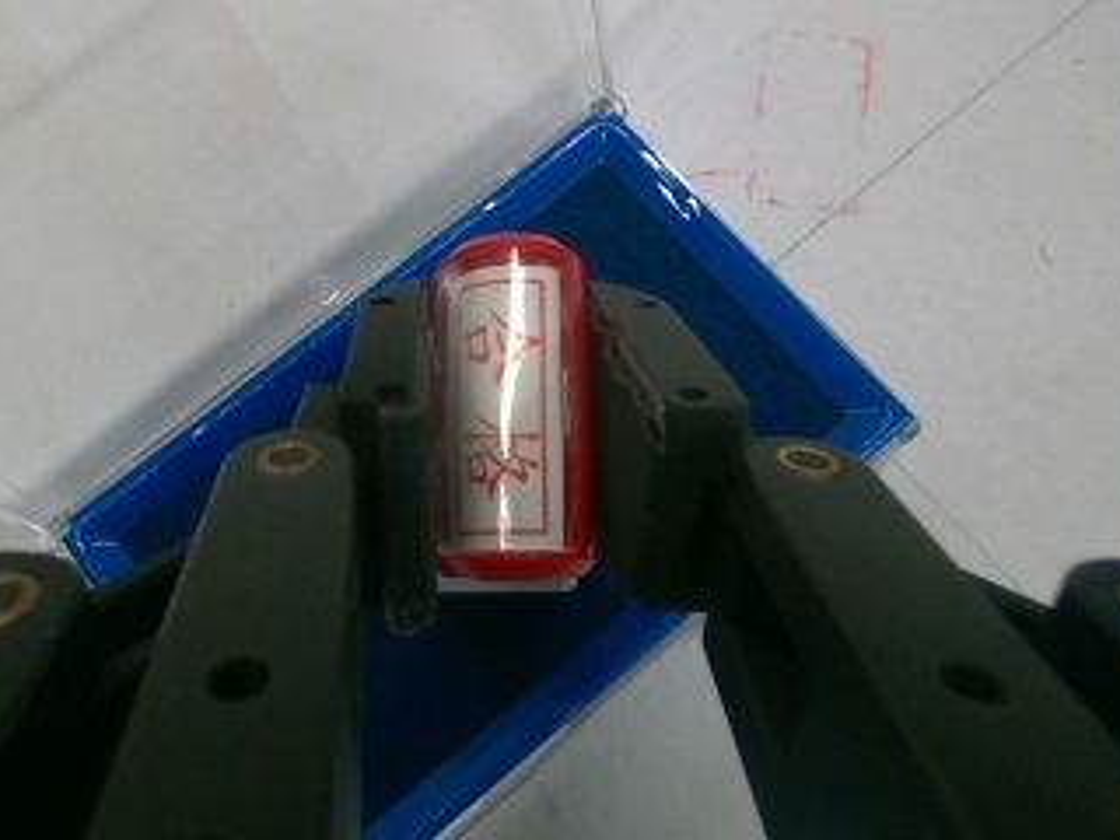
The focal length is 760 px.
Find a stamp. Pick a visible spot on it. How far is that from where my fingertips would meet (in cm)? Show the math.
Where the fingertips would meet: at (488, 387), depth ≈ 10.8 cm
Stamp: at (509, 421), depth ≈ 10.1 cm
Ahead = object depth - fingertip depth = 10.1 - 10.8 = -0.7 cm
Right of the fingertips ≈ 0.2 cm
Down from the fingertips ≈ 0.5 cm
Distance = √(ahead² + right² + down²) = √((-0.7)² + 0.2² + 0.5²) = 0.9 cm
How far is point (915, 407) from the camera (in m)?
0.150
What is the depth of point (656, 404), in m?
0.083
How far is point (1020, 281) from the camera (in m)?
0.155
